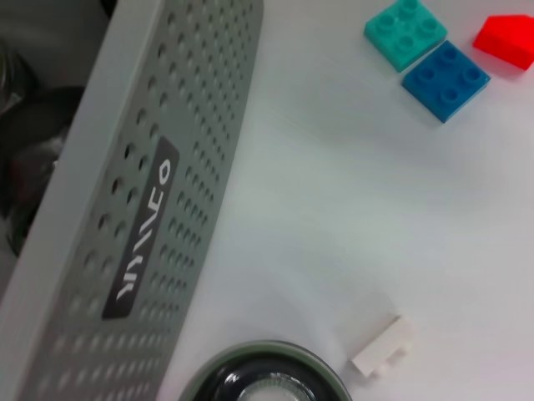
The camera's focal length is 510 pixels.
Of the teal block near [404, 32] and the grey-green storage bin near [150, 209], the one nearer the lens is the grey-green storage bin.
